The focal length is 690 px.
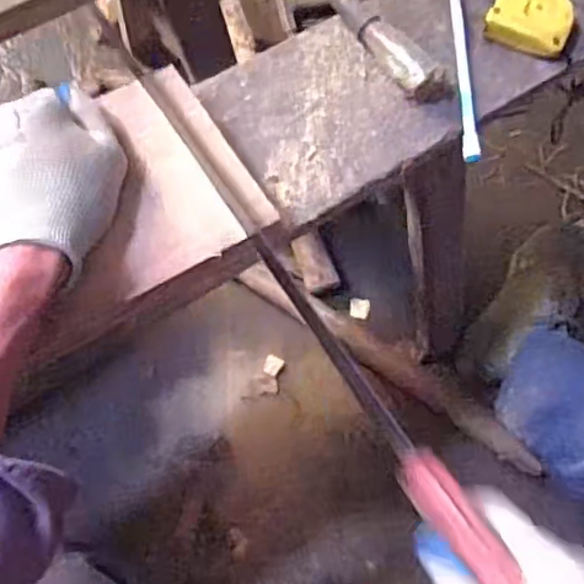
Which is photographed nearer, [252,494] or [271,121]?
[271,121]

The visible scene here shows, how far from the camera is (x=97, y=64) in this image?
1.04 m

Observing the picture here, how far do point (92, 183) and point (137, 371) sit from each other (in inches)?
19.77

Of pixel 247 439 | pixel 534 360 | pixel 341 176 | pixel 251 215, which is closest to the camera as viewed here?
pixel 251 215

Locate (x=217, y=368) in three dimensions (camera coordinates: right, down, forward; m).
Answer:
(-0.097, 0.094, 0.886)

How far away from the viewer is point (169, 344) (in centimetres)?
86.8

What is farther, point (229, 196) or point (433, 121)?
point (433, 121)

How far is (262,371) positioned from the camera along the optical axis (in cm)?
89.7

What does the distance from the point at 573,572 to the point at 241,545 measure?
56.2 centimetres

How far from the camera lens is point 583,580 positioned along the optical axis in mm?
328

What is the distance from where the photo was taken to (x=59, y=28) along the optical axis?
1.04 metres

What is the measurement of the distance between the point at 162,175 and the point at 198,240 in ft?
0.16

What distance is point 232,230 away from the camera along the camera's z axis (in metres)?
0.41

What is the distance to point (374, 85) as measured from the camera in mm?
498

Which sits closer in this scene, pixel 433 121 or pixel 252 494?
pixel 433 121

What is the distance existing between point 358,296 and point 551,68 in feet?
1.58

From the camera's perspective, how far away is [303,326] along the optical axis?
3.009ft

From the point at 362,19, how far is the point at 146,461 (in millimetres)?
563

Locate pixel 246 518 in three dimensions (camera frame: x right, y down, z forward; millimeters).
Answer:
(-56, 265, 846)

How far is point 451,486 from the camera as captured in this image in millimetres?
342

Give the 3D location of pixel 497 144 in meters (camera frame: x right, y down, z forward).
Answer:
(0.297, -0.217, 1.015)

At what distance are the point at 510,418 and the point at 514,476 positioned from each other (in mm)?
143

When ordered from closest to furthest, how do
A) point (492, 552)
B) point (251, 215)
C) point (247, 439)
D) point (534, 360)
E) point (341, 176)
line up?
point (492, 552) → point (251, 215) → point (341, 176) → point (534, 360) → point (247, 439)
